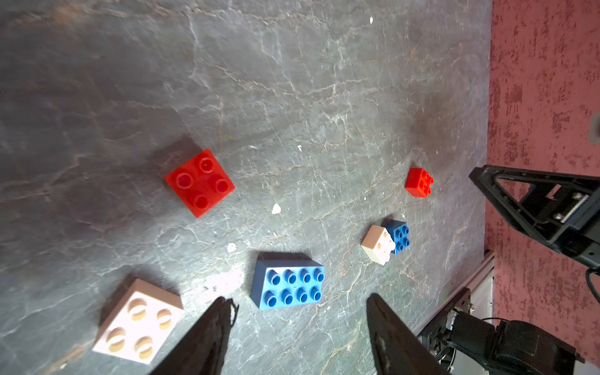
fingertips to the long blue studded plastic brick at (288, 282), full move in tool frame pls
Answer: 0.3 inches left, 2.2 inches down, 2.4 inches forward
